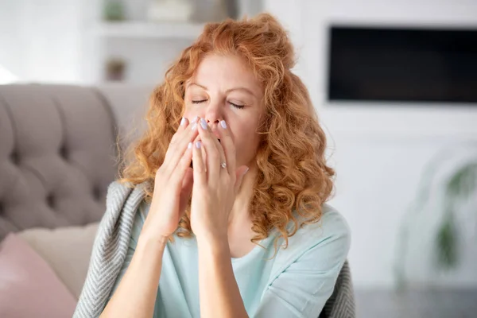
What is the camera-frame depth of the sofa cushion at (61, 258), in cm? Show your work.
Opposite edges: (17, 234), (95, 234)
Real size across the view ≈ 21.2 cm
Size in the image = 95 - 17 = 78 px
Focal length ≈ 650 px
Depth = focal length × real size / size in the image = 650 × 21.2 / 78 = 176.7 cm
